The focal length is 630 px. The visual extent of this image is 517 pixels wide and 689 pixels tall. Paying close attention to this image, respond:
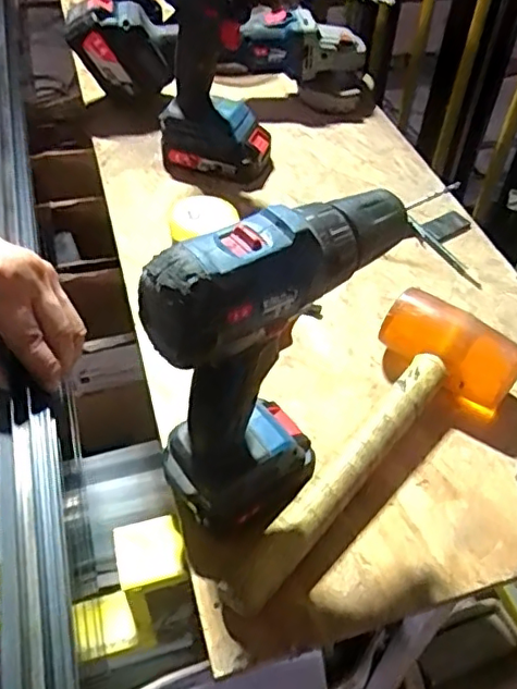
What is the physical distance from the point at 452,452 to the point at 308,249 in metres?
0.24

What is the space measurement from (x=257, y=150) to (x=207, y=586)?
465 mm

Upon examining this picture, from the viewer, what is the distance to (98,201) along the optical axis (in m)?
1.39

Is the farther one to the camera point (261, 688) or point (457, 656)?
point (457, 656)

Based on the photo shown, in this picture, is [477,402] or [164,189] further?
[164,189]

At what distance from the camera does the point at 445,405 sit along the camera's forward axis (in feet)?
1.64

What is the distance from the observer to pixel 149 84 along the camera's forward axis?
2.501ft

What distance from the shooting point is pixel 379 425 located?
17.31 inches

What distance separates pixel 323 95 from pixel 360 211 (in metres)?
0.55

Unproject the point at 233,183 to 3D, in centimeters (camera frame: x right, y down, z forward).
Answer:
(-2.8, -18.1, 69.9)

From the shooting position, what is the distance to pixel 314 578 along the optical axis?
1.325 feet

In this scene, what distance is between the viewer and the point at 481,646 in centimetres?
110.5

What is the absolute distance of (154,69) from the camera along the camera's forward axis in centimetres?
76.0

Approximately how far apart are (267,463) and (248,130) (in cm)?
42.9

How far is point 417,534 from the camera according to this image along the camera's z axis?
428 millimetres

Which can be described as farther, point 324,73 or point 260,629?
point 324,73

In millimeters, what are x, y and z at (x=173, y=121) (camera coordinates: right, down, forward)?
(-92, -242, 678)

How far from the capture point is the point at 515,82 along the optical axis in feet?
6.33

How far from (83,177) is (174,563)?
1494 millimetres

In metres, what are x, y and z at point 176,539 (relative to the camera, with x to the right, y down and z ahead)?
(-0.055, 0.132, 0.430)

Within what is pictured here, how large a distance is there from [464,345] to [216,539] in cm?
23.0

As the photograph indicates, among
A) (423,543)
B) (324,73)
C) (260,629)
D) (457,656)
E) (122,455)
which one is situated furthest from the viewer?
(457,656)

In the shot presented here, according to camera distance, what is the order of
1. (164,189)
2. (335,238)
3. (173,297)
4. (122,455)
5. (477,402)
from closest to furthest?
(173,297)
(335,238)
(477,402)
(164,189)
(122,455)
